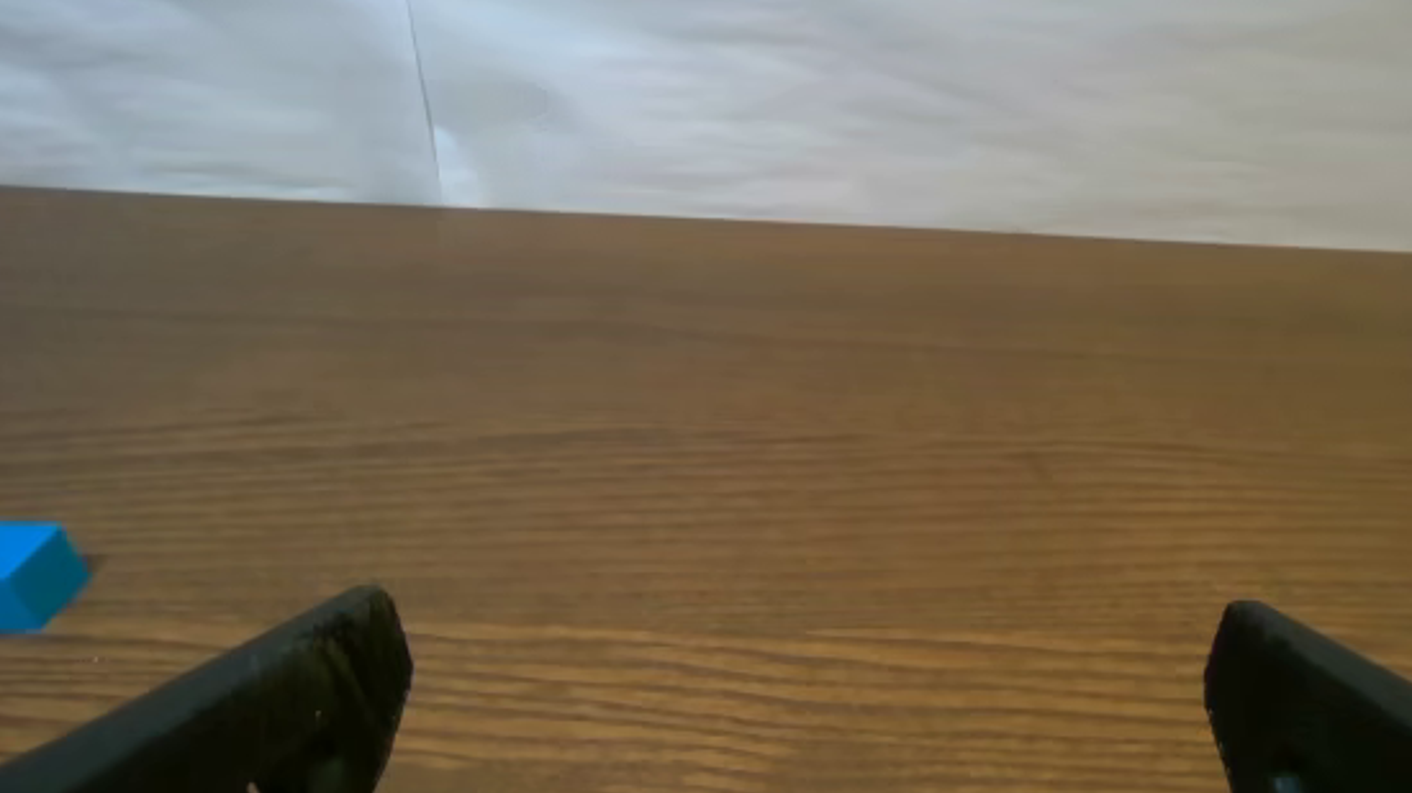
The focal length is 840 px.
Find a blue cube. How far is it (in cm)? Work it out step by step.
Location: (32, 565)
Edge pixels: (35, 522), (35, 627)
Size in pixels = 627 - 522 = 105 px
Real size ≈ 3.6 cm
Depth = focal length × real size / size in pixels = 840 × 3.6 / 105 = 28.8 cm
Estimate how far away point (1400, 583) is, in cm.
34.9
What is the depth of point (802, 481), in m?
0.382
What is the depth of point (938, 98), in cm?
57.0
